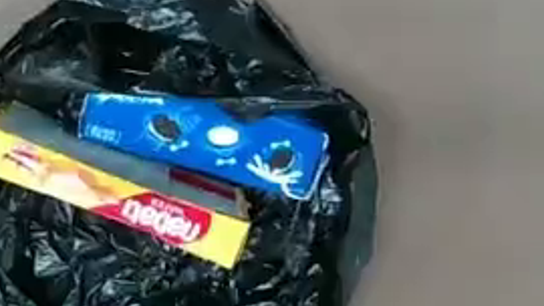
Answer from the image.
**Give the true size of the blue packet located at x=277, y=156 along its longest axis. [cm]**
around 17.6 centimeters

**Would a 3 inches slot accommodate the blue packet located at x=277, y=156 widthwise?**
yes

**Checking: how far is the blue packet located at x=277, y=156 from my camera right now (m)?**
around 0.564 meters

